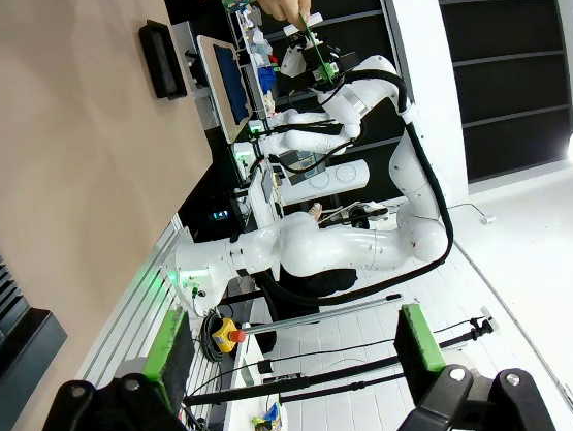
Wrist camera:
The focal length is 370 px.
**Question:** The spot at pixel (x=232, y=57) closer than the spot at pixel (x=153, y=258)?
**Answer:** Nope.

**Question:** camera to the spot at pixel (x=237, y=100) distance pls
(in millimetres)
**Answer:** The depth is 2322 mm.

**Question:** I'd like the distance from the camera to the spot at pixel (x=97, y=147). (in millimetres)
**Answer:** Close to 483 mm.

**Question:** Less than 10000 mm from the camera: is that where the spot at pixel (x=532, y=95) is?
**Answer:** Yep.

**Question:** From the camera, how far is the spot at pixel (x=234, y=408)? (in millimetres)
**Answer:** 953 mm.

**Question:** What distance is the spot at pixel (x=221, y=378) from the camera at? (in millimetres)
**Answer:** Depth: 1027 mm.

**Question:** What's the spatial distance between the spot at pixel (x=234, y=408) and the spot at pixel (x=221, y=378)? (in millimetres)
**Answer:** That's roughly 107 mm.

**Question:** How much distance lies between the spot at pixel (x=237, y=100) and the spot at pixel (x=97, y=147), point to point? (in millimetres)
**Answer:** The distance is about 1949 mm.

